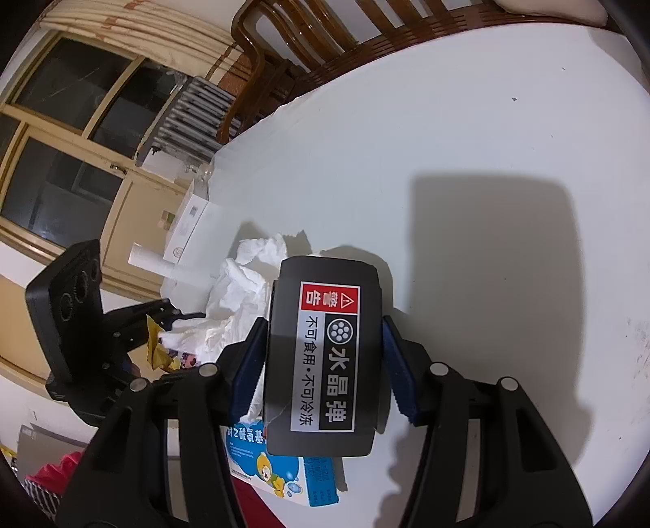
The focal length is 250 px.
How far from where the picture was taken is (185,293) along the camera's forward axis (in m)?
0.425

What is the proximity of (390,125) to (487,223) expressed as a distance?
0.382 feet

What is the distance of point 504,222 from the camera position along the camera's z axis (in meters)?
0.095

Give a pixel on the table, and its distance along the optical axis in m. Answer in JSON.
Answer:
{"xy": [466, 142], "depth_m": 0.120}

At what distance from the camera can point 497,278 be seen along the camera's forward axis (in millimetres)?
92

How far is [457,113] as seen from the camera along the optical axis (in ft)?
0.423

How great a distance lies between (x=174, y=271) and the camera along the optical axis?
0.560 metres

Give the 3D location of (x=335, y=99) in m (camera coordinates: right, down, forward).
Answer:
(0.012, -0.191, 0.252)

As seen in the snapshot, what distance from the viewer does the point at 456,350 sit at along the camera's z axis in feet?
0.314

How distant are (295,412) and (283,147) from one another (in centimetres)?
30.2

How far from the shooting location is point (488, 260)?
97 mm

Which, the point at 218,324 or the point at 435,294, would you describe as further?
the point at 218,324

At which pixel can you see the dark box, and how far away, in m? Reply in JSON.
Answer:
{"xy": [325, 358], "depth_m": 0.107}

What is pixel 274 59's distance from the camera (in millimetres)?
1033

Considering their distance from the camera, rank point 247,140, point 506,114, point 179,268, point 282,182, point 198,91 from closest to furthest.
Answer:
point 506,114, point 282,182, point 247,140, point 179,268, point 198,91

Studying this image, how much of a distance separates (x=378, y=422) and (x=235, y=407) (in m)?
0.078

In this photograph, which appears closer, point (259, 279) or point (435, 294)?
point (435, 294)

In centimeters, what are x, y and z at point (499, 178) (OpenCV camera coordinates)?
(9.0, -4.3, 10.1)

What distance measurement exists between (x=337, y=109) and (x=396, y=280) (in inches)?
8.30
